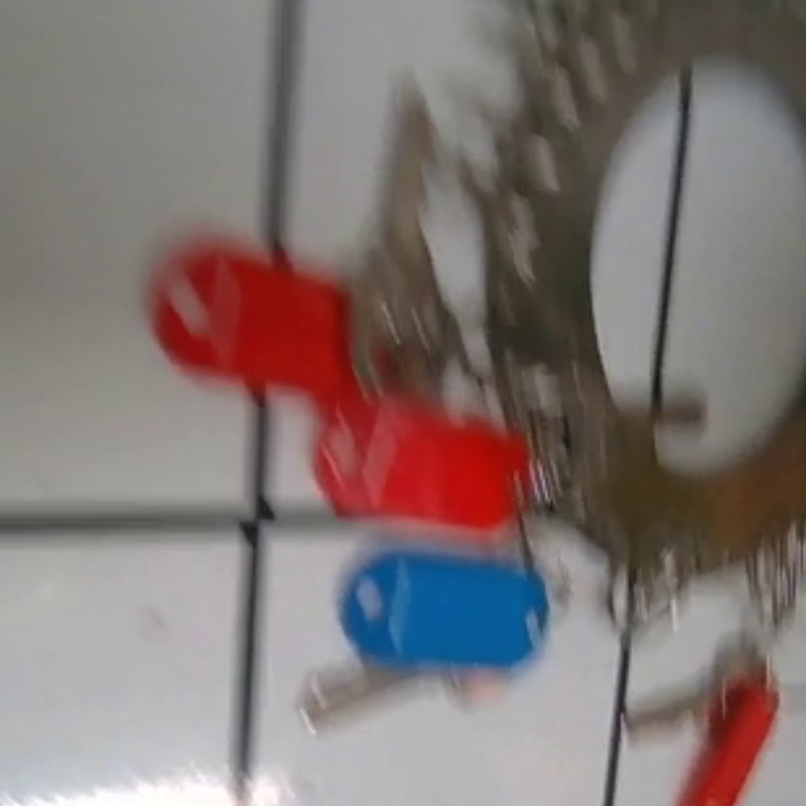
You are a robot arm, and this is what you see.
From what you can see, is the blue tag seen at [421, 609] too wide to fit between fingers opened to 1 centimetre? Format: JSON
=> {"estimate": true}
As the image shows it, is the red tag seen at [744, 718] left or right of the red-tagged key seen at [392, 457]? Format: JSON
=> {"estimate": "right"}
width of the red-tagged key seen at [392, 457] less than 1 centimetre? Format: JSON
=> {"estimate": false}
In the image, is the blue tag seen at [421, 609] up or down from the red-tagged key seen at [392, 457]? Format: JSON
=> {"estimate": "down"}
